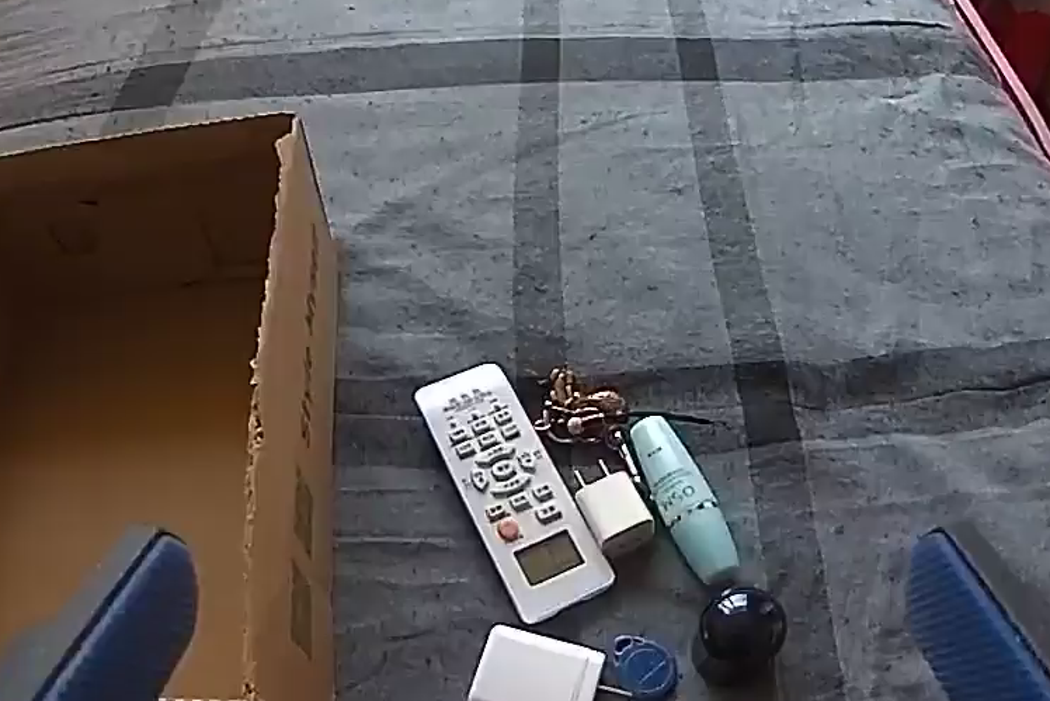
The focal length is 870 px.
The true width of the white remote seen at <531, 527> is 4.7 centimetres.
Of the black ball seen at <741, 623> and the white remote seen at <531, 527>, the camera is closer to the black ball.
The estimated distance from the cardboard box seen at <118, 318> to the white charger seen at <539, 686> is 33.2 centimetres.
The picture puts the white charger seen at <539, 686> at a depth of 33.0 centimetres.
